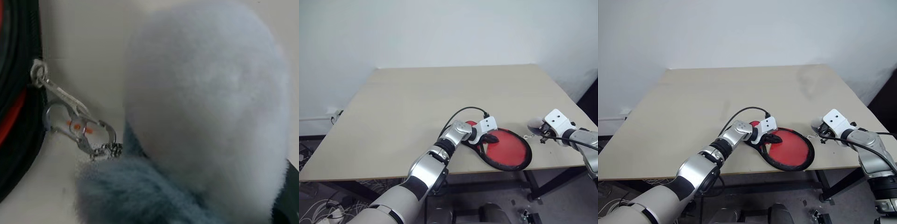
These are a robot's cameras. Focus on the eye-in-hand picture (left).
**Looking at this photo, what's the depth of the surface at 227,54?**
62 millimetres.

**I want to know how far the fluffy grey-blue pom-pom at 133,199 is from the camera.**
58 millimetres.

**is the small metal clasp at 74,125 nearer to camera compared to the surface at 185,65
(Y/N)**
N.

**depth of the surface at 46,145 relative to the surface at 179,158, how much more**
84 millimetres.

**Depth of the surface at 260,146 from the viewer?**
60 millimetres.

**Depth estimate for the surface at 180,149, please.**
62 millimetres.

